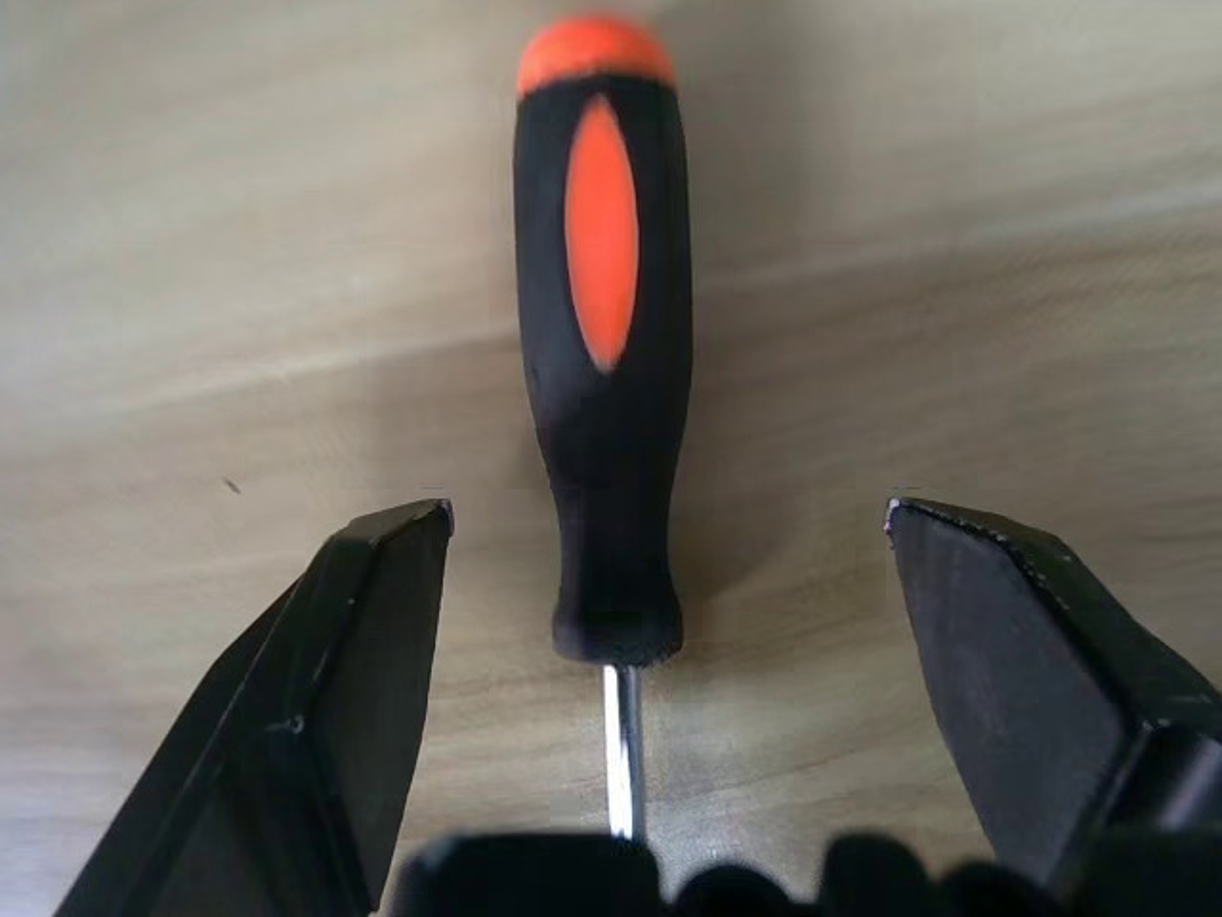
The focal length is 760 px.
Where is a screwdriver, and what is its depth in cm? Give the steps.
Pixel: (598, 342)
Edges: (538, 429), (685, 424)
Apparent size = √((685 - 538)² + (429 - 424)²) = 147 px
Actual size ≈ 2.1 cm
Distance from the camera = focal length · actual size / apparent size = 760 · 2.1 / 147 = 10.9 cm
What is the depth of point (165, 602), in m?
0.146
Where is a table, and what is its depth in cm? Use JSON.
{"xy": [231, 285], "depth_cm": 14.1}
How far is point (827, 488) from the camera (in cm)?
12.3
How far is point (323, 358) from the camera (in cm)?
13.8
